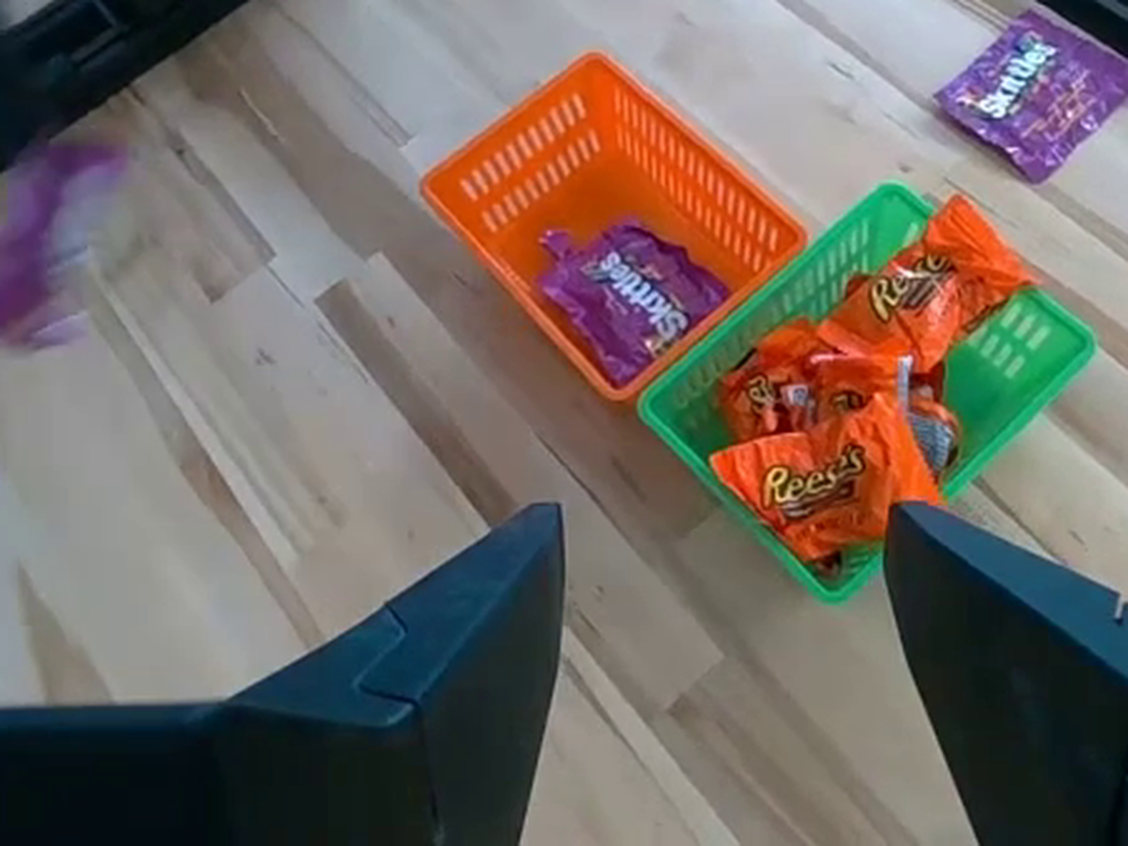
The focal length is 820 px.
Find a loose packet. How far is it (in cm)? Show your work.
Pixel: (1039, 88)
Endpoints: (993, 43), (1087, 137)
Size in the image = sqrt((1087 - 993)^2 + (137 - 43)^2) = 133 px
Physical size: about 7.3 cm
Depth = focal length * physical size / size in the image = 820 * 7.3 / 133 = 45.0 cm
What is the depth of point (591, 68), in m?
0.397
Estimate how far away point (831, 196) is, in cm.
42.0
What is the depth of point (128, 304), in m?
0.450
